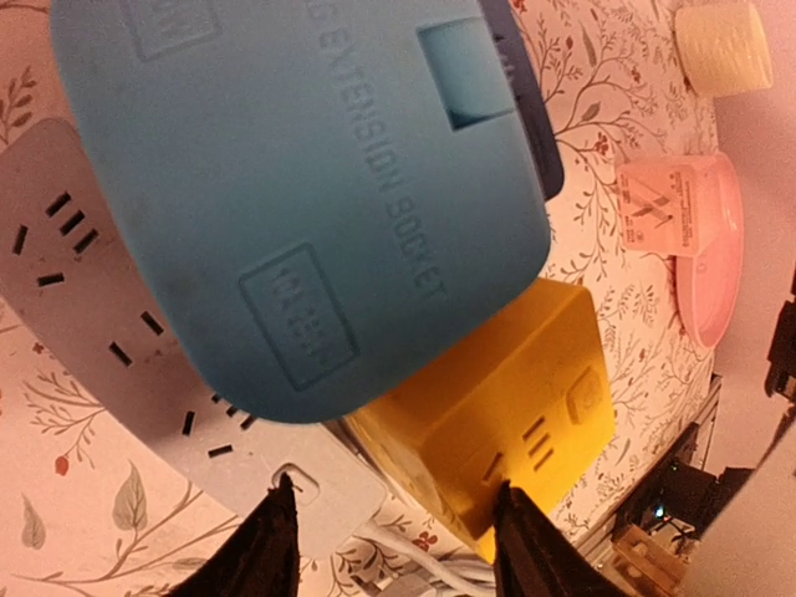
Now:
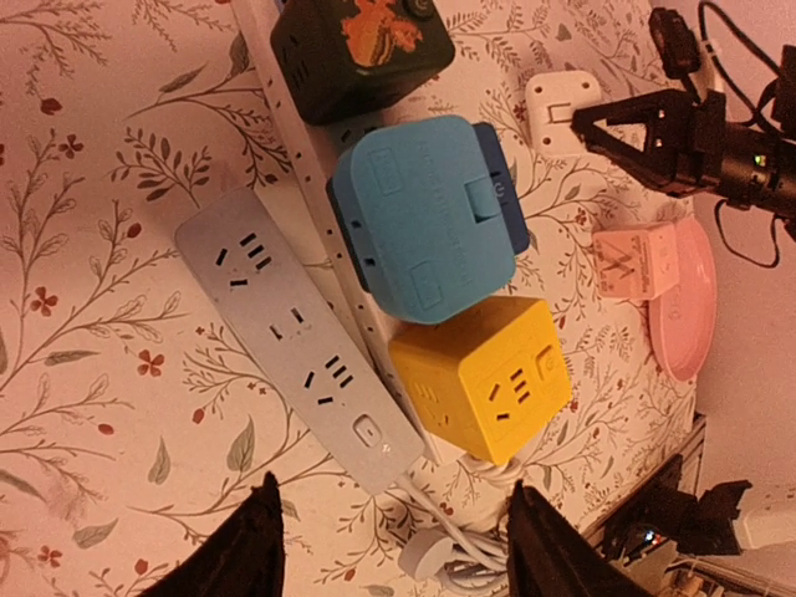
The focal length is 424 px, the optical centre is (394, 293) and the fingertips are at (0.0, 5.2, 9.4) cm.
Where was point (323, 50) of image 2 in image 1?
out of view
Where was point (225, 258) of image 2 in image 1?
[26, 241]
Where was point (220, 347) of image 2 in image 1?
[67, 371]
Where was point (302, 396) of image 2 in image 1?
[182, 447]
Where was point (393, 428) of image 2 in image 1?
[337, 475]
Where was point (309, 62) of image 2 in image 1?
out of view
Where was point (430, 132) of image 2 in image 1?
out of view
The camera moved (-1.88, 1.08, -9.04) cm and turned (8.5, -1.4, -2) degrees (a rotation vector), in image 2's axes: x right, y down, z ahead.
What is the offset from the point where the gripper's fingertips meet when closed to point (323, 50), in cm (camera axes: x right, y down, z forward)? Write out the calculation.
Same point in image 1: out of view, so can't triangulate
Depth by eye ≈ 14.2 cm
Right of the camera ≈ -2.7 cm
Down from the camera ≈ -9.2 cm
From the fingertips = (right, down, depth) − fingertips = (-2.7, -9.2, 14.2) − (0.0, 5.2, 9.4) = (-2.7, -14.4, 4.8) cm
Would the fingertips close on that exact spot? no
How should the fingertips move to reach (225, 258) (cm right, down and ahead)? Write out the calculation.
Same point in image 1: (26, 241)
Lens distortion: too large to triangulate
Depth by eye ≈ 17.4 cm
Right of the camera ≈ -7.3 cm
Down from the camera ≈ -1.5 cm
From the fingertips = (right, down, depth) − fingertips = (-7.3, -1.5, 17.4) − (0.0, 5.2, 9.4) = (-7.3, -6.7, 8.0) cm
Would the fingertips close on that exact spot? no
